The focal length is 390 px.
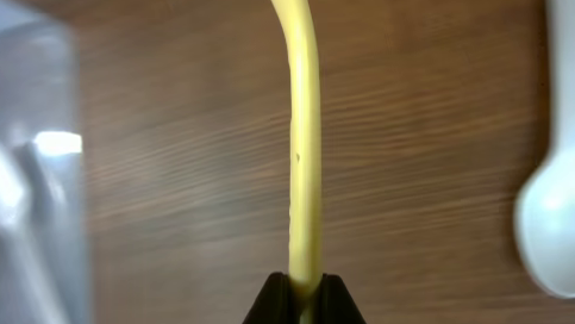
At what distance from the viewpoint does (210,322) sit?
0.705ft

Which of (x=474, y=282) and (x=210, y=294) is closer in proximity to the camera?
(x=474, y=282)

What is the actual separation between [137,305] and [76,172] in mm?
92

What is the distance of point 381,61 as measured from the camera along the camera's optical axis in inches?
7.27

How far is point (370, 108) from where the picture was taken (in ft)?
0.611

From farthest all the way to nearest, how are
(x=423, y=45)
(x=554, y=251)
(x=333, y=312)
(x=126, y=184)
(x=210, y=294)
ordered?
1. (x=126, y=184)
2. (x=210, y=294)
3. (x=423, y=45)
4. (x=554, y=251)
5. (x=333, y=312)

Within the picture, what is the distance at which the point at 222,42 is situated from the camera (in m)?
0.216

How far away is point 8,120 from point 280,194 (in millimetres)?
209

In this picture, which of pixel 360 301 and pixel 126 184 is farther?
pixel 126 184

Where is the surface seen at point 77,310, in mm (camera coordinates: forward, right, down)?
(248, -130, 92)

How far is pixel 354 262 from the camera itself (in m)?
0.188

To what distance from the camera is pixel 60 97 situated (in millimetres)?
258

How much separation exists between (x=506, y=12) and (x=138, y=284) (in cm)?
24.1

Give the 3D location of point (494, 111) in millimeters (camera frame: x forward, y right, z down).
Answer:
(166, 92, -23)

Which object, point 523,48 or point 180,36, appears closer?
point 523,48

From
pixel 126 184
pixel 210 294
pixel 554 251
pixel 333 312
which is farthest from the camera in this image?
pixel 126 184

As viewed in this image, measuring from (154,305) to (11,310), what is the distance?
11.6 cm

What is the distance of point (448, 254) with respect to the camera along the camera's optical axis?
172 mm

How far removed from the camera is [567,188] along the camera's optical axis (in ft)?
0.486

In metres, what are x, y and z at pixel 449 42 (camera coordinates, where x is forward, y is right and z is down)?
(0.174, 0.075, -0.055)

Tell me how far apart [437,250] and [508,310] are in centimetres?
3.8

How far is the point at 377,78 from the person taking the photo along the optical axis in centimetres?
18.5

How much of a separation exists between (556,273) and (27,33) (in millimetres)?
336
